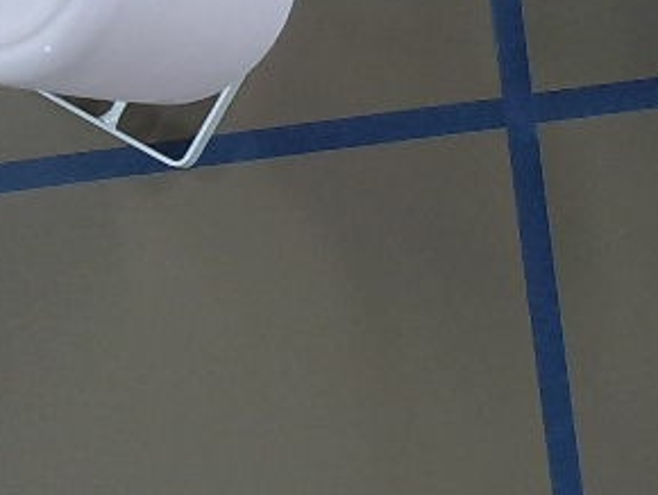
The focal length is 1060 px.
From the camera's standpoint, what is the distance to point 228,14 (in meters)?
0.23

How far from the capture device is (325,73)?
13.67 inches

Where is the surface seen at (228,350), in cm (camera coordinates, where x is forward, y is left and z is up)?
(35.2, 3.3, -3.4)

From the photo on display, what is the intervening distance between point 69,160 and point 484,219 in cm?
13.9

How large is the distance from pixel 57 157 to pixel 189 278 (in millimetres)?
59

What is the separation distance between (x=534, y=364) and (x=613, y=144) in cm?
7.7

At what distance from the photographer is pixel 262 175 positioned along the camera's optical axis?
0.35m

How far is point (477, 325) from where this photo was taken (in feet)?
1.14

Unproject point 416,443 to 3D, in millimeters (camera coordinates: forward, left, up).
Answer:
(350, -29, -65)

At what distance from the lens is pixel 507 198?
0.35m

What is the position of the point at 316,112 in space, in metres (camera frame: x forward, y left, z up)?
(0.348, 0.004, 0.045)

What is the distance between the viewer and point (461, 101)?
13.61 inches

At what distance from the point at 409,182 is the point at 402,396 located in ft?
0.23

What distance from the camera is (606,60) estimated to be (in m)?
0.34

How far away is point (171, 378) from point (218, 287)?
1.35 inches

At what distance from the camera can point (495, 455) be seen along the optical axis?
13.73 inches

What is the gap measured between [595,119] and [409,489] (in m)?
0.14

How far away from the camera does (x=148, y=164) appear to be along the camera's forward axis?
35.0 cm
